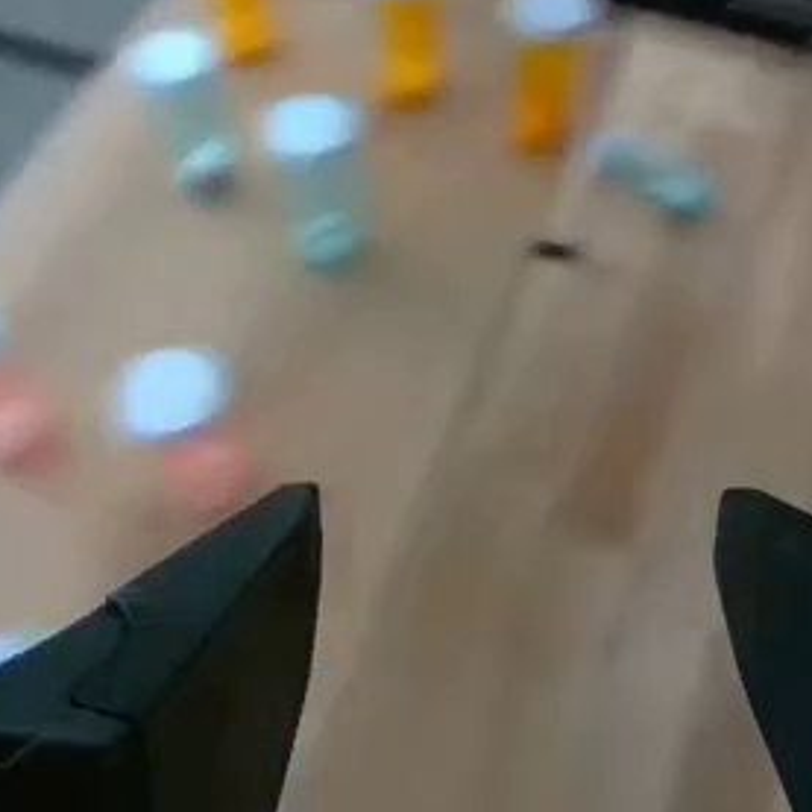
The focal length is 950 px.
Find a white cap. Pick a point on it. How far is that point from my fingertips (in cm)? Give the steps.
Where the fingertips would meet: pixel (539, 534), depth ≈ 11.0 cm
White cap: pixel (174, 379), depth ≈ 24.6 cm
Ahead = object depth − fingertip depth = 24.6 − 11.0 = 13.6 cm
Right of the fingertips ≈ -8.2 cm
Down from the fingertips ≈ -1.6 cm
Distance = √(ahead² + right² + down²) = √(13.6² + (-8.2)² + (-1.6)²) = 16.0 cm
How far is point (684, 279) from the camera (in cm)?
52.0
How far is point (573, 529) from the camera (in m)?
0.444
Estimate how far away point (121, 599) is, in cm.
7.5
